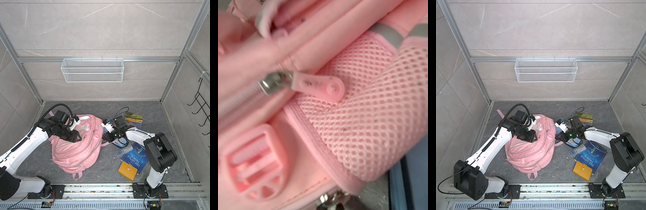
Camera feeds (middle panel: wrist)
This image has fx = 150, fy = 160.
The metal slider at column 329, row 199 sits 13 millimetres from the gripper's fingertips.
